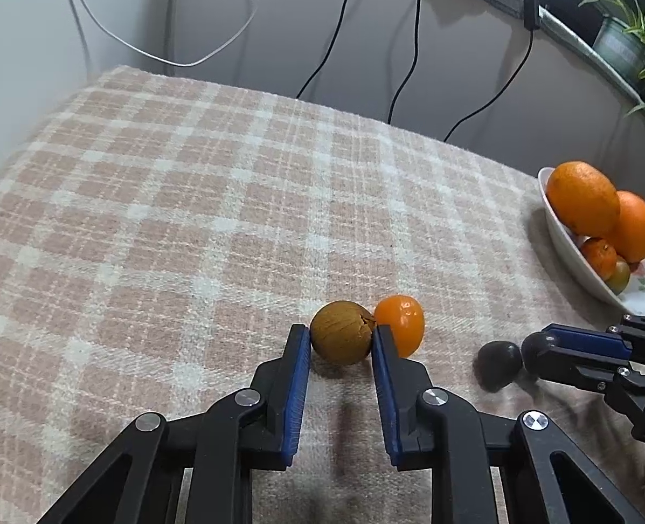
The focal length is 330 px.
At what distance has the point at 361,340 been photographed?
0.379 feet

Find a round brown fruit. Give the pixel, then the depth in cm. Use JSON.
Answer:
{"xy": [338, 331], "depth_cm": 11.5}

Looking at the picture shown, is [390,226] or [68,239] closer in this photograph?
[68,239]

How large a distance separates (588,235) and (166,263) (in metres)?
0.30

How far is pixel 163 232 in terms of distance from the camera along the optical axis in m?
0.14

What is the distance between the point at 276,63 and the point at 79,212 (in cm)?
35.2

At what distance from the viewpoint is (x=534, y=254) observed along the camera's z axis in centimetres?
22.4

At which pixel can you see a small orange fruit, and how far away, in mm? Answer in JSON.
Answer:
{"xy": [402, 323], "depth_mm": 130}

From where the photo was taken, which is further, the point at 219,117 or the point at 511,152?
the point at 511,152

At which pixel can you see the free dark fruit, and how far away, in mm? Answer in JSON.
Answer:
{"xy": [500, 364], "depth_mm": 134}

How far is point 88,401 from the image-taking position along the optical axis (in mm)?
91

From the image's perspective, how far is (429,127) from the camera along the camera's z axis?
463 mm

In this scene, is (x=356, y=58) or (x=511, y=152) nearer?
(x=356, y=58)

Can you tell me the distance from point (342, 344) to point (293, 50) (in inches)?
15.80

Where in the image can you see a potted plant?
(644,48)

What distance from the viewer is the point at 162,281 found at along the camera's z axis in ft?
0.43

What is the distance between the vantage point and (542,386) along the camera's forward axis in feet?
0.49

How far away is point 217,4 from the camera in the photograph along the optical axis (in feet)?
1.01

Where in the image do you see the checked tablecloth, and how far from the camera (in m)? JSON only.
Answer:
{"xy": [159, 226], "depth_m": 0.147}

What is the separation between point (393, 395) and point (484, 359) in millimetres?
86

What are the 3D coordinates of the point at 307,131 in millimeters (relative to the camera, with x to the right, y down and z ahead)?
(-12, -95, 228)

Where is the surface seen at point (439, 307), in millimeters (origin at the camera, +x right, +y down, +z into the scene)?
(61, 24, 165)
